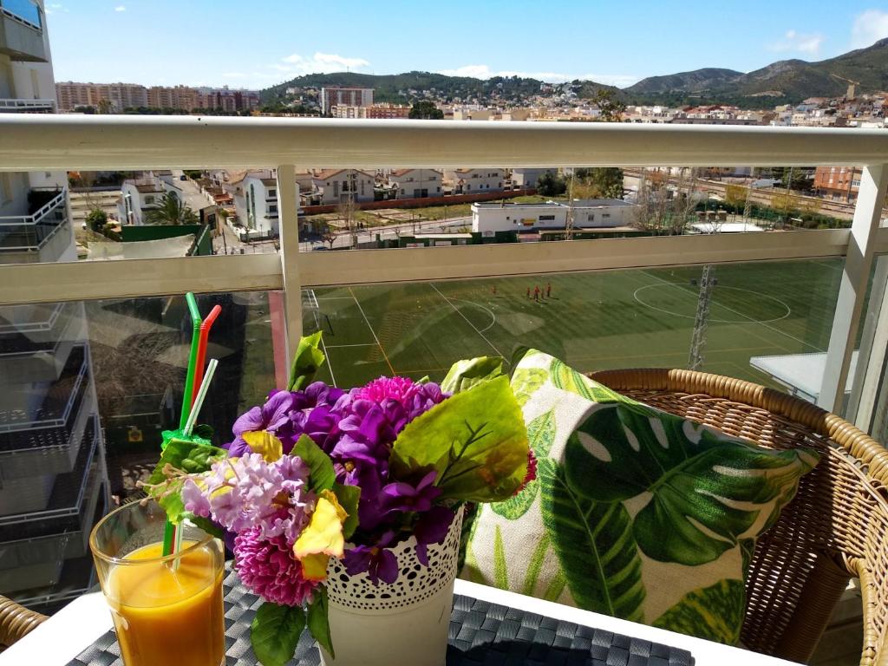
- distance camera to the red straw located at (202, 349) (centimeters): 82.0
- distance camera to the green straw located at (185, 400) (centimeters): 83.3
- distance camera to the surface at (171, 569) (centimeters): 81.0
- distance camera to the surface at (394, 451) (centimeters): 79.2
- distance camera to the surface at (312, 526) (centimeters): 74.4
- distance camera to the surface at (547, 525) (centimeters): 118.5
